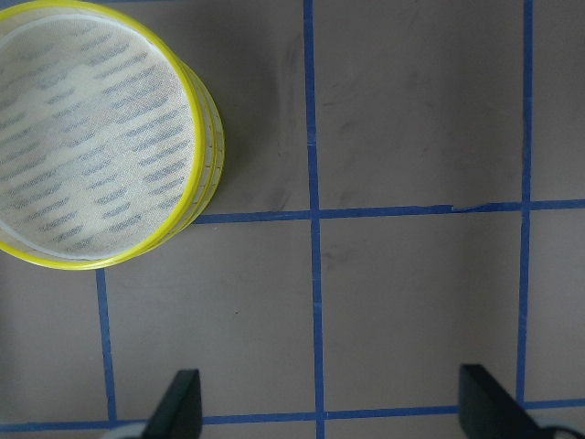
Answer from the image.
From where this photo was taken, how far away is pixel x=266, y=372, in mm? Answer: 490
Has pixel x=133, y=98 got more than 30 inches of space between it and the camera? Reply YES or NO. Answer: NO
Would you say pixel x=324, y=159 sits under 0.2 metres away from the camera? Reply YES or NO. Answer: NO
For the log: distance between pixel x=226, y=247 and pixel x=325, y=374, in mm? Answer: 188
